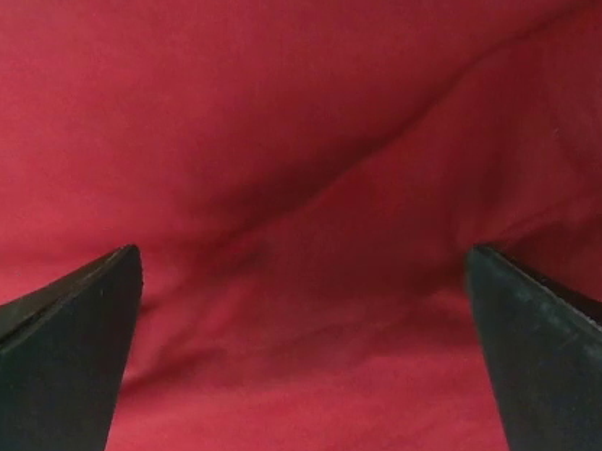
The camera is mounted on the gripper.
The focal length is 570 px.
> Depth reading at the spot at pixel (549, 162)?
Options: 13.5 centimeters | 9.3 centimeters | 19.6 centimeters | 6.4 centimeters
13.5 centimeters
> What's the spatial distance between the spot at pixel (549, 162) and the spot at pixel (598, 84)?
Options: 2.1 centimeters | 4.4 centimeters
2.1 centimeters
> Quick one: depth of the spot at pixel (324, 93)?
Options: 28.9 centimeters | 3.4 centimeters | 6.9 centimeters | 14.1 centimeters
14.1 centimeters
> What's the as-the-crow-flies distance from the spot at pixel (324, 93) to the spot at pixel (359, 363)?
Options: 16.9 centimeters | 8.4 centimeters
8.4 centimeters
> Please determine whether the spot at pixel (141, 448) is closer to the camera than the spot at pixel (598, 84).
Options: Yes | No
No
